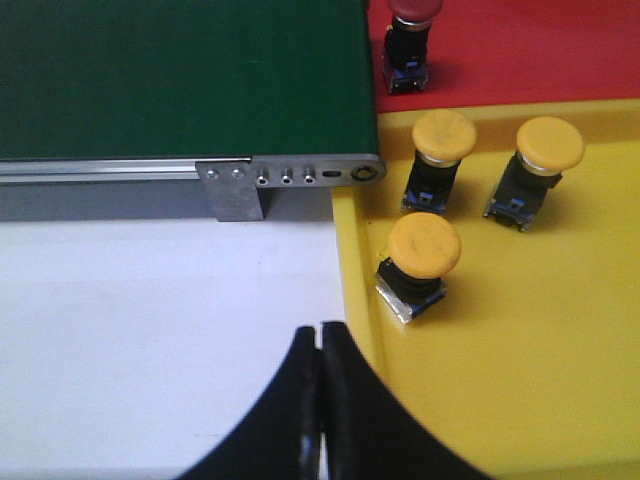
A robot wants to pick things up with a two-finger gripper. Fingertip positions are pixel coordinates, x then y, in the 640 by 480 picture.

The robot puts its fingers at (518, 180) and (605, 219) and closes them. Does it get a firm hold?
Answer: No

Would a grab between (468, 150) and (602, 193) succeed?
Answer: Yes

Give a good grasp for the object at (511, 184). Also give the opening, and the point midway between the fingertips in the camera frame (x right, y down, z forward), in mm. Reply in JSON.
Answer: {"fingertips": [[489, 150], [580, 194]], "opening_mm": 60, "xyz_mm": [136, -36, 310]}

